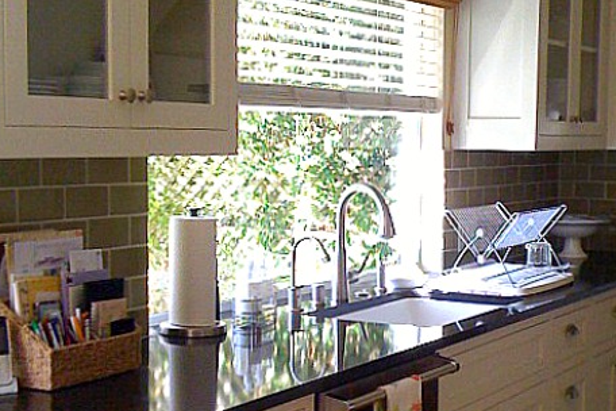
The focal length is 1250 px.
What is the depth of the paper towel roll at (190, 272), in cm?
306.1
